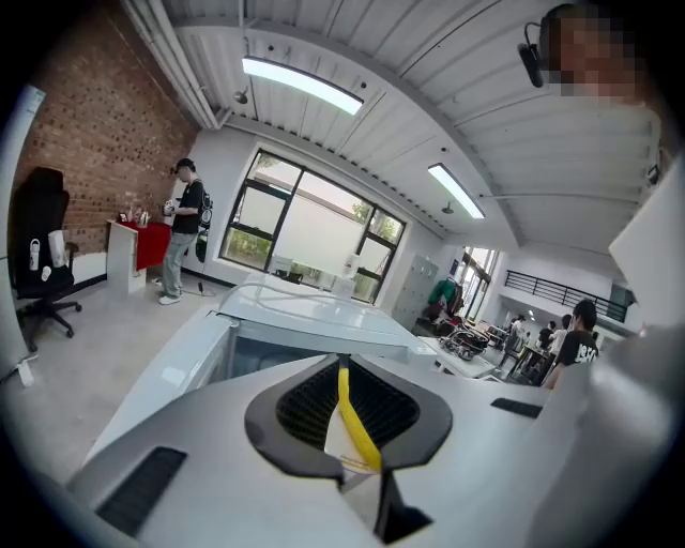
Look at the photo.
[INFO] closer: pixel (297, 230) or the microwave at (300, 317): The microwave at (300, 317).
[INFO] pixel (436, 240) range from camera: 3.75 m.
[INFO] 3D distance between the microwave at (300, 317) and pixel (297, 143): 3.17 m.
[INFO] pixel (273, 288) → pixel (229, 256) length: 3.13 m.
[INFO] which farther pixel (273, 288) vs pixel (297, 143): Pixel (297, 143).
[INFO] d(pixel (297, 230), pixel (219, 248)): 1.50 m.
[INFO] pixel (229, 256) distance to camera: 2.71 m.
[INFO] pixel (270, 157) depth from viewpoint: 2.53 m.
